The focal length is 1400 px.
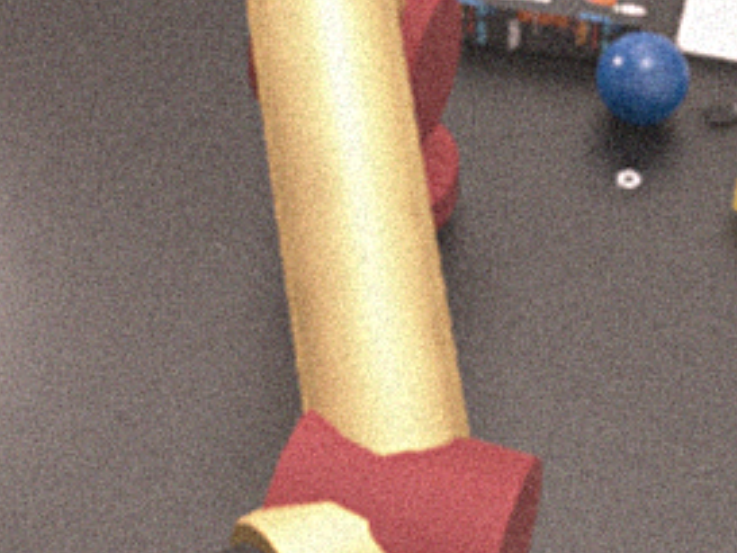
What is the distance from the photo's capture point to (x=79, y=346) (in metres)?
0.894

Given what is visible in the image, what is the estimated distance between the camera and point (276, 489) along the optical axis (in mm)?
630

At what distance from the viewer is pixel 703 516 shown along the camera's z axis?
78.7 cm

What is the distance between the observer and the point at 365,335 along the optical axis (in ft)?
2.109

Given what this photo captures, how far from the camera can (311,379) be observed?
2.153ft

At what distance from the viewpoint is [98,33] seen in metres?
1.106

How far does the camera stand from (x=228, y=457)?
0.832 metres

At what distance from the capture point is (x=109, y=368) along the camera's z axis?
0.881 metres
